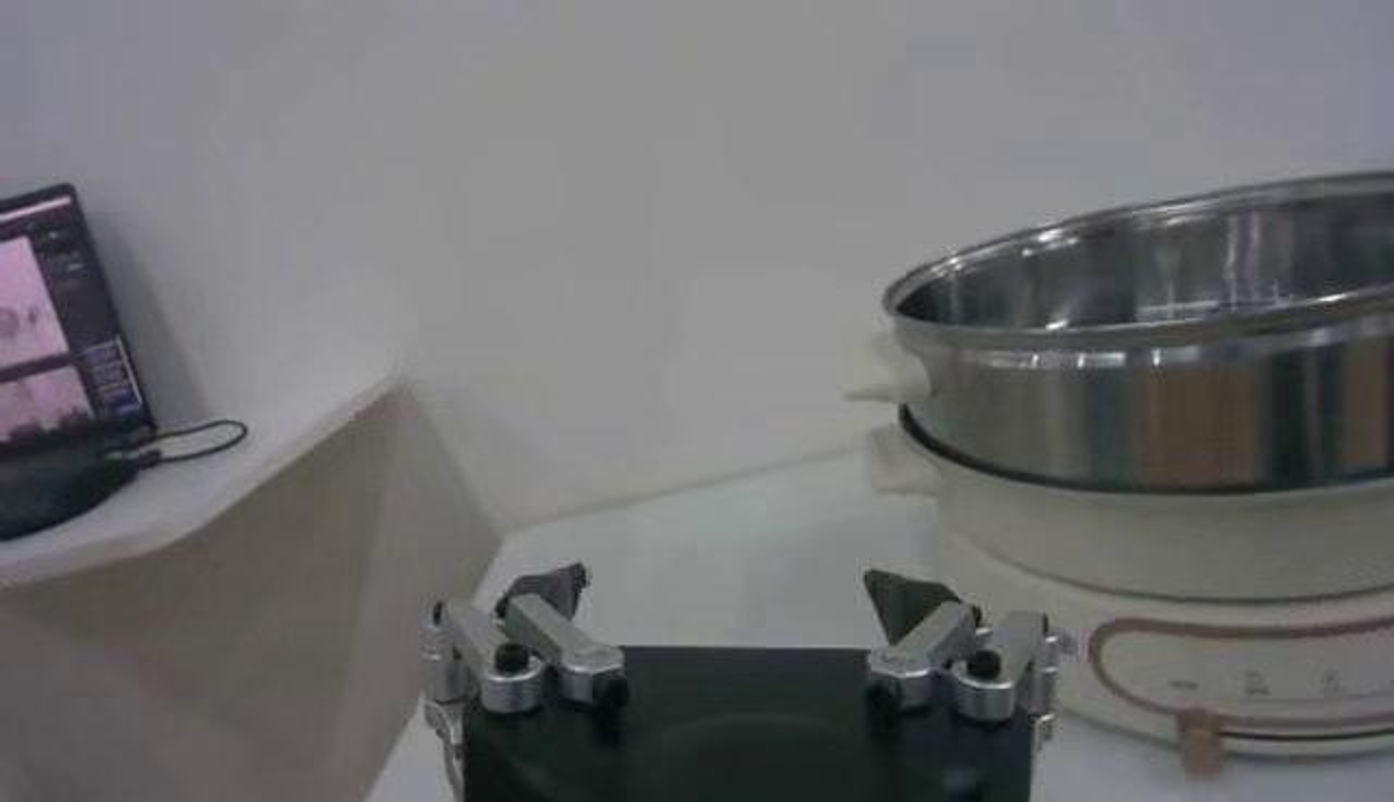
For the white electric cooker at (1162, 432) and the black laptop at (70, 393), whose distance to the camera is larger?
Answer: the black laptop
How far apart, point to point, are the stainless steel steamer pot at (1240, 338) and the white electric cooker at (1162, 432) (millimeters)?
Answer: approximately 45 mm
